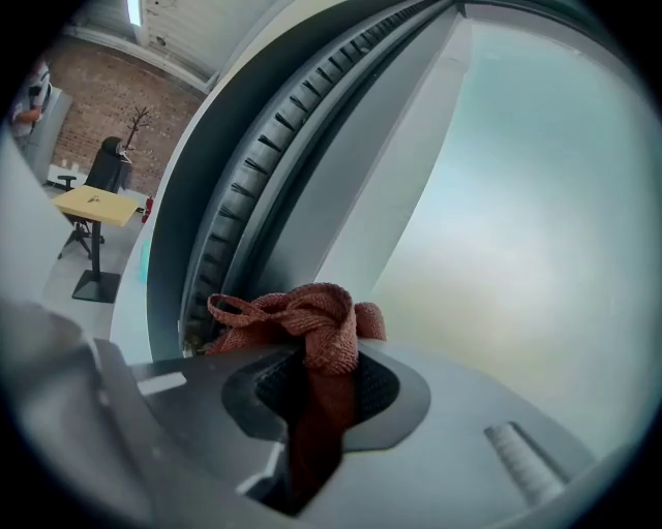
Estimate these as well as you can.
Q: I'd like the distance from the camera to the spot at pixel <439, 239>.
A: approximately 8.8 cm
Q: Of the spot at pixel <443, 146> and the spot at pixel <374, 356>, which sits deeper in the scene?
A: the spot at pixel <443, 146>
Q: Does the gap between the lens and the cloth at <309, 316> exceed 10 cm?
A: no
Q: From the camera's point of view, is the spot at pixel <458, 228> or the spot at pixel <359, 241> farther away?
A: the spot at pixel <359, 241>
